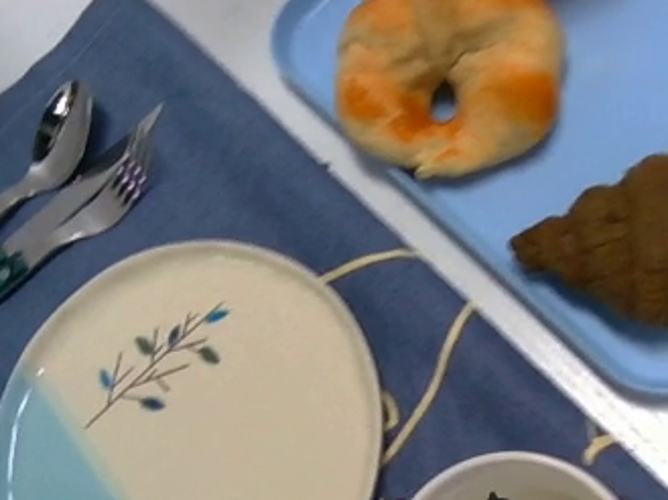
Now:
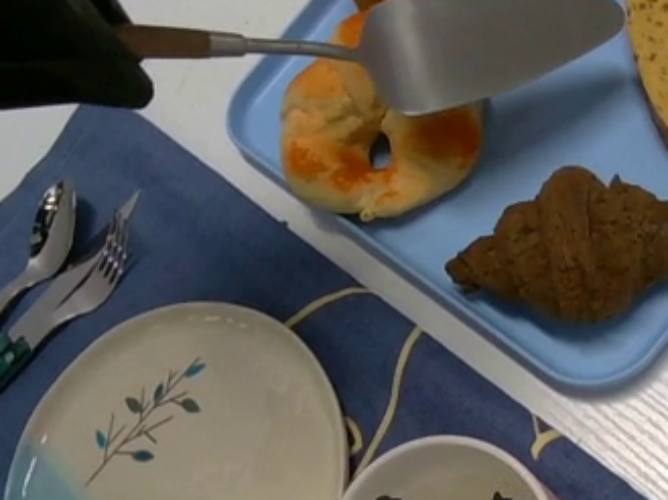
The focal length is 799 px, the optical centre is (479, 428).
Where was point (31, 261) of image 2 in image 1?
[34, 167]
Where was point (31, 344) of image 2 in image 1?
[29, 262]
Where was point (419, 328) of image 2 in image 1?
[471, 305]
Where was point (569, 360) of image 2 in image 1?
[632, 363]
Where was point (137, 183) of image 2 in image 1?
[160, 96]
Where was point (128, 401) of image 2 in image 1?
[139, 341]
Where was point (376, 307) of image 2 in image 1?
[426, 276]
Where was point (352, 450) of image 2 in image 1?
[386, 426]
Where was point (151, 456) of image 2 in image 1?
[161, 405]
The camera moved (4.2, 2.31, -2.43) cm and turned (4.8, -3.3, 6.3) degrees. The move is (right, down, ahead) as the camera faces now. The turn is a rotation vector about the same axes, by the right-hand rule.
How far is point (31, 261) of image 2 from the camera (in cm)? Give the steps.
In image 1: (34, 167)
Lens distortion: small
Corrected for the turn = (34, 167) rotated by (-4.8, 3.3, -6.3) degrees = (80, 291)
Disparity in x = 80 − 31 = 49 px
Pixels from centre = 80 − 479 = -399 px
Depth = (focal length × move right − pixels from centre × move ahead) ÷ disparity = (799 × 4.2 − (-399) × (-2.43)) ÷ 49 = (3355.8 − 969.57) ÷ 49 = 2386.23 ÷ 49 = 48.7 cm
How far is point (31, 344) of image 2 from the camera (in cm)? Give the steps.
In image 1: (29, 262)
Lens distortion: small
Corrected for the turn = (29, 262) rotated by (-4.8, 3.3, -6.3) degrees = (81, 380)
Disparity in x = 81 − 31 = 50 px
Pixels from centre = 81 − 479 = -398 px
Depth = (focal length × move right − pixels from centre × move ahead) ÷ disparity = (799 × 4.2 − (-398) × (-2.43)) ÷ 50 = (3355.8 − 967.14) ÷ 50 = 2388.66 ÷ 50 = 47.8 cm
